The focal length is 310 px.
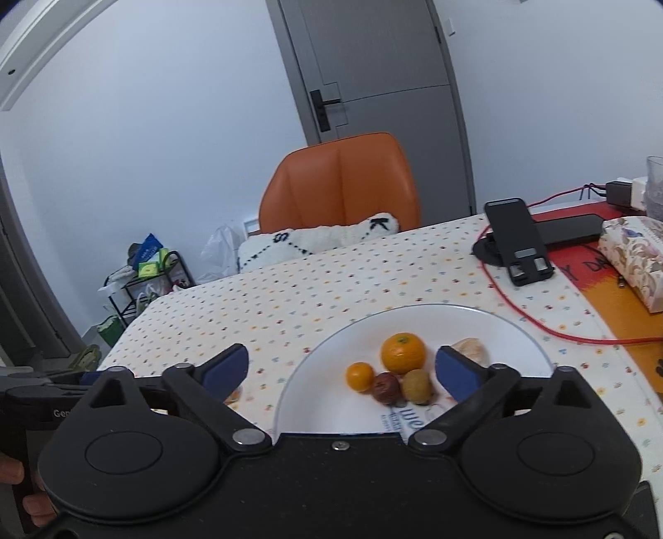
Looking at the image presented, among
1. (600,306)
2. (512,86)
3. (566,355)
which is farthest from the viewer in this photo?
(512,86)

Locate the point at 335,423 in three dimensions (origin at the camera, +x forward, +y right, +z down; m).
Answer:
(0.230, -0.004, 0.121)

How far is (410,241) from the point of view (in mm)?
499

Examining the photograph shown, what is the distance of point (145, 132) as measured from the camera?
1458mm

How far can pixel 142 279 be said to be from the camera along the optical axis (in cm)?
165.8

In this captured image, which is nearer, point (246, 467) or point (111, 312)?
point (246, 467)

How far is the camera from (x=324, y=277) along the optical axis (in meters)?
0.464

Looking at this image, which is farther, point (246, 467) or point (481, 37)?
point (481, 37)

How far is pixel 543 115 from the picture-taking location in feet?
2.640

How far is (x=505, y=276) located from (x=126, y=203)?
2.135 meters

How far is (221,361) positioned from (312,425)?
148mm

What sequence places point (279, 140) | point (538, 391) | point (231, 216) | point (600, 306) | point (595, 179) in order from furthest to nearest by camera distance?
point (231, 216) → point (279, 140) → point (595, 179) → point (600, 306) → point (538, 391)

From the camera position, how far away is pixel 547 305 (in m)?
0.277

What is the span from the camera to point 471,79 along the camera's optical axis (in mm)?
1214

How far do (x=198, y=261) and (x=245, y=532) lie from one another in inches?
81.00

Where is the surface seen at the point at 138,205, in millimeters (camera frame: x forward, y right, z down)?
(1669, -1315, -442)

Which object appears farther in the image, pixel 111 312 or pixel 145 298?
pixel 111 312

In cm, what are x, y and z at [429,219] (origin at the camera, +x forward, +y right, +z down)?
(179.1, 53.0, -32.4)

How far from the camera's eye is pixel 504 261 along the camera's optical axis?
333 mm

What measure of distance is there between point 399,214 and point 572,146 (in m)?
0.655

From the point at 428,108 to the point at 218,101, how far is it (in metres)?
1.156

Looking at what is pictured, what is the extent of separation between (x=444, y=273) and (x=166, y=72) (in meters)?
1.870

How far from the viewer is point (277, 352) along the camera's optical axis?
0.340m
